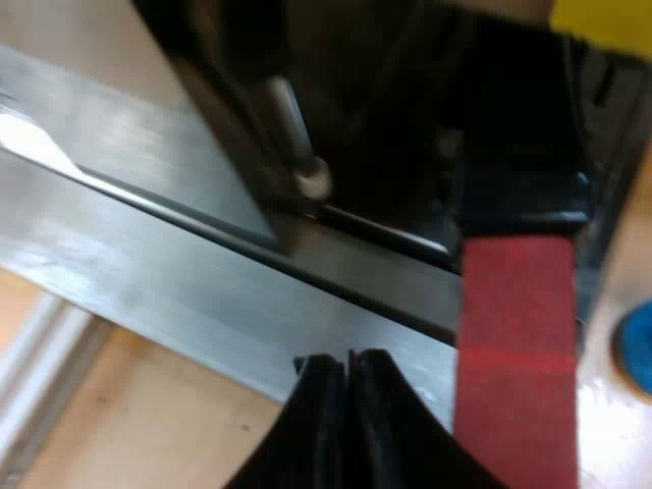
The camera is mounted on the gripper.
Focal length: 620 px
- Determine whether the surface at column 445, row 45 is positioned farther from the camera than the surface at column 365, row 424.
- yes
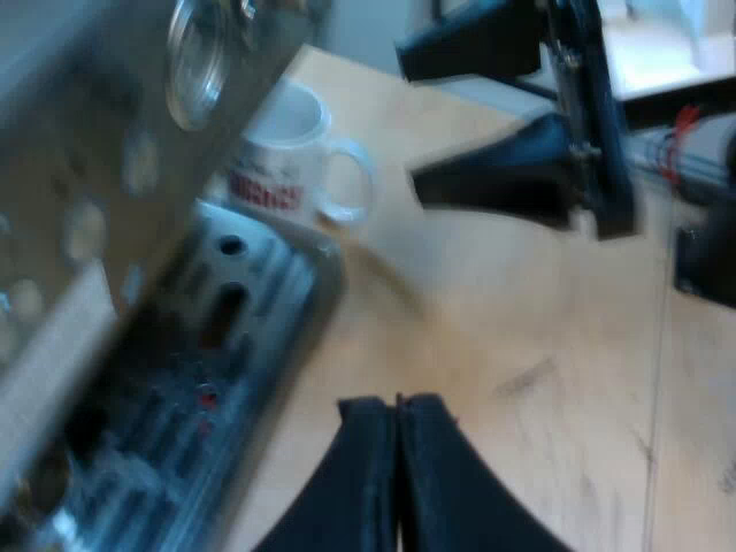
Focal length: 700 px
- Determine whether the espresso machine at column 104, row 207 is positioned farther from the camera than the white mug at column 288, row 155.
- no
